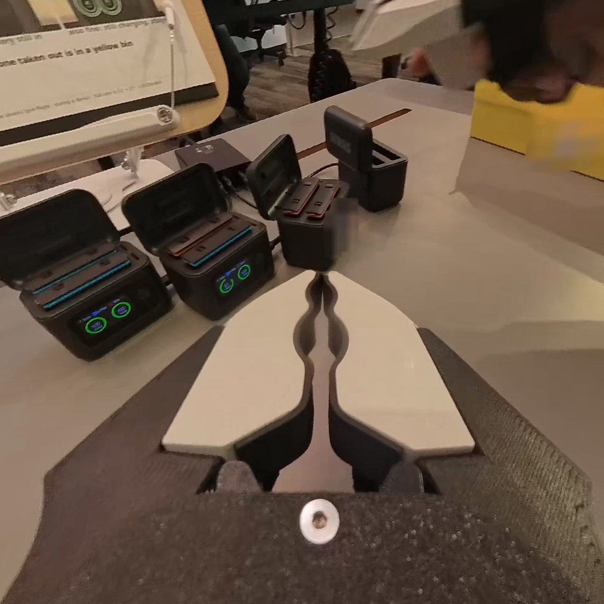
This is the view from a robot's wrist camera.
Tell me the depth offset from the spot at pixel (41,250) to the spot at pixel (131,186). Measure in centimeters. Number only. 18.4
Tell me the depth offset from the spot at pixel (41,234) to the spot at pixel (9,192). Measure in centimeters. Number only. 177.8
Tell me the depth offset from the spot at pixel (2,222) to the spot at pixel (454,168). Measure in centimeters. Number only. 17.6
